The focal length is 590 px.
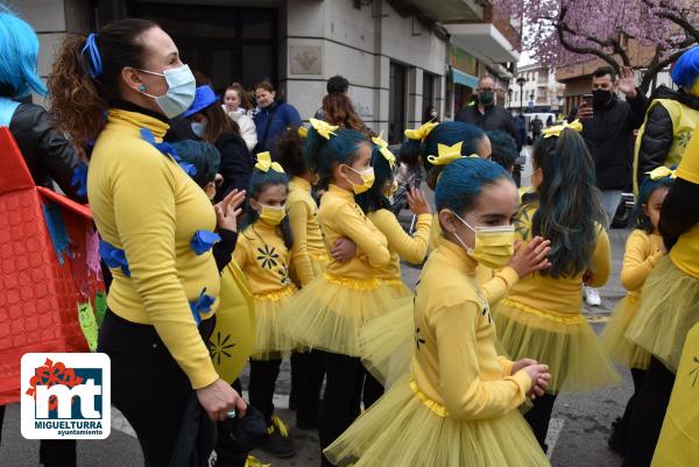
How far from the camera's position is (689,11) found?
47.2ft

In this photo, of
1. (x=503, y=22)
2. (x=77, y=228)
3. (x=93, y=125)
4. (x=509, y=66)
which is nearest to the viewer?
(x=93, y=125)

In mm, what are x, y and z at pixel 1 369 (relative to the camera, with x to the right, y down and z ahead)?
(-1270, 498, 2162)

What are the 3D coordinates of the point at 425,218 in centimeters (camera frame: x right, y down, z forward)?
(40, -8, 309)

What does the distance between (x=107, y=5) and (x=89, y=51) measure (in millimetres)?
2653

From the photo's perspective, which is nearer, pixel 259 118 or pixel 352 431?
pixel 352 431

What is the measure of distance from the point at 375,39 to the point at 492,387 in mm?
12306

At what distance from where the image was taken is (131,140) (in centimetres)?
175

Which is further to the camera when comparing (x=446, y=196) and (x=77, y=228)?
(x=77, y=228)

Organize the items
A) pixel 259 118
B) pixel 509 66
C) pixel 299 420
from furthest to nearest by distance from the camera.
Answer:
pixel 509 66 → pixel 259 118 → pixel 299 420

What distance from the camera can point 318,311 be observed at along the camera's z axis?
9.95ft

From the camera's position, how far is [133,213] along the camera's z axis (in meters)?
1.67

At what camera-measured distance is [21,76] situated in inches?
95.1

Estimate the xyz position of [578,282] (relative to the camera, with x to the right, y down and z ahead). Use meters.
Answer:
(1.04, 0.22, 2.70)

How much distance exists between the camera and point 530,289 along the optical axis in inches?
107

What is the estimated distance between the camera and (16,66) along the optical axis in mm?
2389

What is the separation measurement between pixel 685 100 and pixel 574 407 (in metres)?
2.25

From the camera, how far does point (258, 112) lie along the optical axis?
6.80 meters

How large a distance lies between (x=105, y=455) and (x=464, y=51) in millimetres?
26058

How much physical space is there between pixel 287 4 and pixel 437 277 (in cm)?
920

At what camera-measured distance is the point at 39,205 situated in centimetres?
220

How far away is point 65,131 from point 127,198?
451 millimetres

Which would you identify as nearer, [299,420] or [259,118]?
[299,420]
